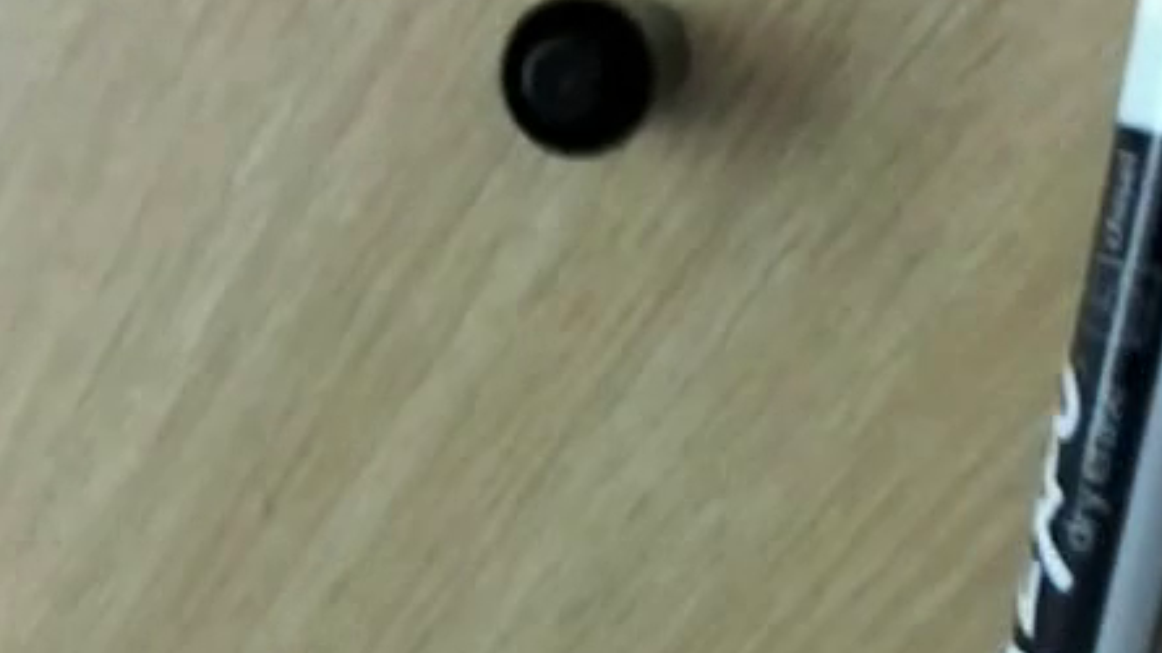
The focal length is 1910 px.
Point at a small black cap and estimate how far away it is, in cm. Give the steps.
Location: (591, 45)
Opposite edges: (522, 130), (649, 3)
Size in pixels = sqrt((649 - 522)^2 + (130 - 3)^2) = 180 px
True size: about 2.0 cm
Distance = focal length * true size / size in pixels = 1910 * 2.0 / 180 = 21.2 cm
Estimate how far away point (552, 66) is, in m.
0.210
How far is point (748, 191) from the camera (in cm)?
23.6
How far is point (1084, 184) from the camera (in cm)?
22.3
